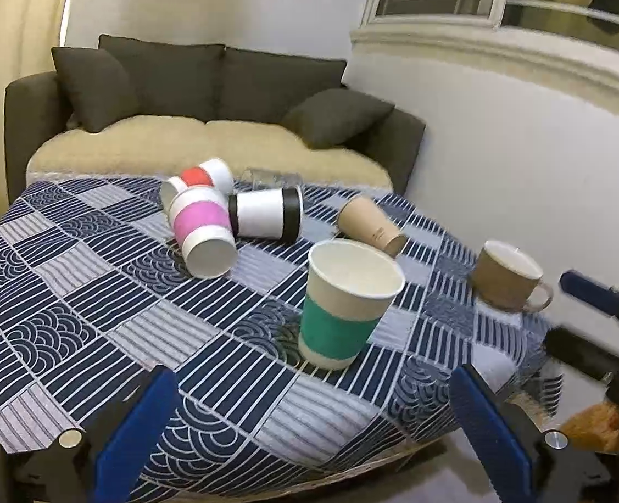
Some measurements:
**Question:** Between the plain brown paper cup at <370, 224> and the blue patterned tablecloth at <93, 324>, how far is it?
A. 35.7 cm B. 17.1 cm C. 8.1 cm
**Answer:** A. 35.7 cm

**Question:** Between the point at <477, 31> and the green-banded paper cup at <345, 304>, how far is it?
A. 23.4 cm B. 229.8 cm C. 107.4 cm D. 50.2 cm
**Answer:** C. 107.4 cm

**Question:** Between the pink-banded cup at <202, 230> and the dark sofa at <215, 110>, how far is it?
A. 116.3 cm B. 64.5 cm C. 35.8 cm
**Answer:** A. 116.3 cm

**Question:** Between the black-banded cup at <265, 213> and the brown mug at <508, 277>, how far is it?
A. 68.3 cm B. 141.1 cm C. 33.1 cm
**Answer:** C. 33.1 cm

